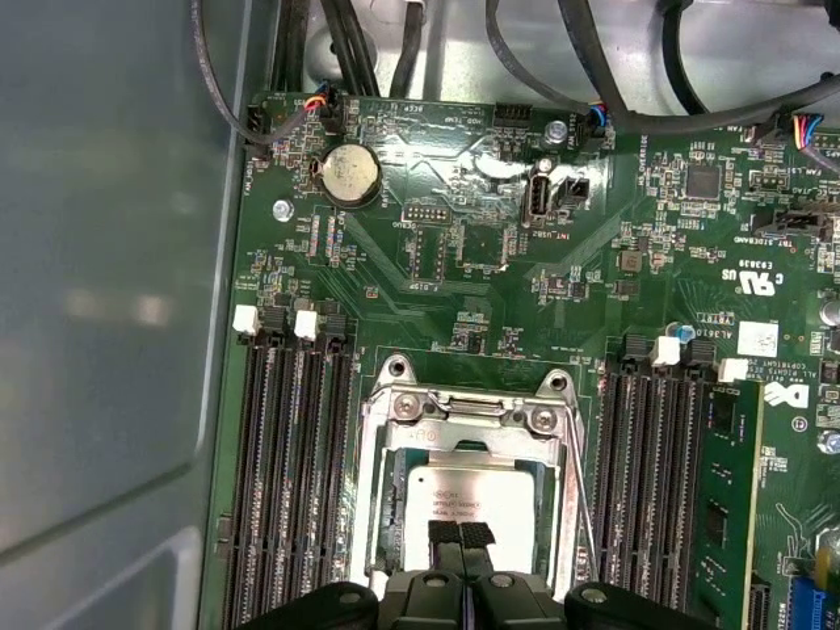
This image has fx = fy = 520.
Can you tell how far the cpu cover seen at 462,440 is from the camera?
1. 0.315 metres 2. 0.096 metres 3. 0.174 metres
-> 3.
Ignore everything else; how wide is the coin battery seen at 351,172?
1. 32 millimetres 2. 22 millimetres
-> 2.
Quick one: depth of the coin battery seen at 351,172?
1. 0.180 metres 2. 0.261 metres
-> 1.
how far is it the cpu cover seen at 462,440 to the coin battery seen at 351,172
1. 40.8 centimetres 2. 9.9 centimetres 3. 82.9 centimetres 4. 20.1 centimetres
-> 2.
